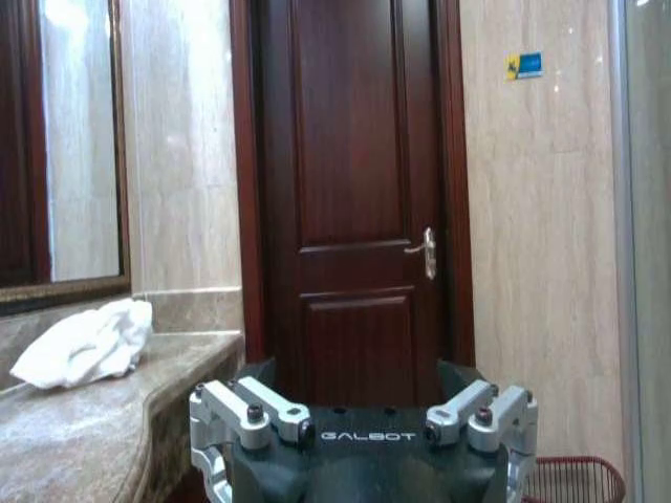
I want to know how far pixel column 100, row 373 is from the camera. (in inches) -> It's about 31.4 inches away.
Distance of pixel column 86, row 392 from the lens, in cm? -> Estimated at 73.9 centimetres.
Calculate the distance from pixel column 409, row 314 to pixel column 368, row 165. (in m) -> Just about 0.466 metres.
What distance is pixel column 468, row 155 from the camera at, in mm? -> 1222 millimetres from the camera.
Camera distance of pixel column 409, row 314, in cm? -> That's 132.5 centimetres.
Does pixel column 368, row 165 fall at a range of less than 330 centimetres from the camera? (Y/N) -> Y.
